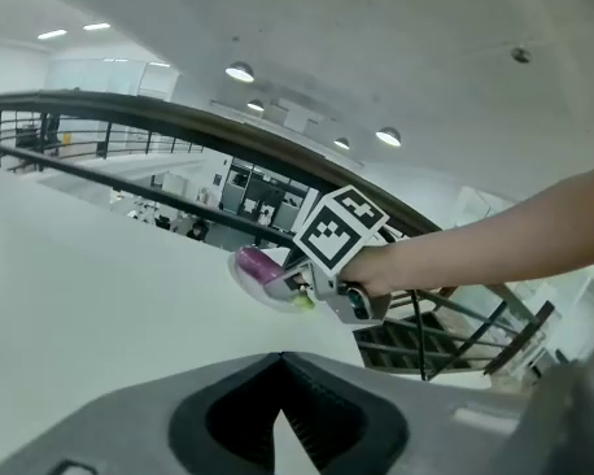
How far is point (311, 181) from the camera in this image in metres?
0.495

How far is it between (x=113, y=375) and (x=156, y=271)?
186 mm

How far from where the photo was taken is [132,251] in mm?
292

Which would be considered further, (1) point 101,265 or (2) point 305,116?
(2) point 305,116

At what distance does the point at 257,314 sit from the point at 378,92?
18.100 ft

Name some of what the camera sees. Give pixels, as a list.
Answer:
- eggplant [256,265]

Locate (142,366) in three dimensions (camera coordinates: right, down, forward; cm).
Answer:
(-16.9, 13.8, 14.8)

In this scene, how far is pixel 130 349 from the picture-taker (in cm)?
15.6

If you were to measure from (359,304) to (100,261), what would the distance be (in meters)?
0.417

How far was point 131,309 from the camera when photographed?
20.0 centimetres

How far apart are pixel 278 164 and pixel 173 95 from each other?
244.11 inches

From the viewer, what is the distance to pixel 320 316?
1.190 feet

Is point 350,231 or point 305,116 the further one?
point 305,116

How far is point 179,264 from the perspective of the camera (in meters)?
0.324

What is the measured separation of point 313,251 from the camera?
0.237m

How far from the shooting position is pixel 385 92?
386.5 centimetres

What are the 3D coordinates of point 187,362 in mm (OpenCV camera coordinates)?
(-127, 145, 180)
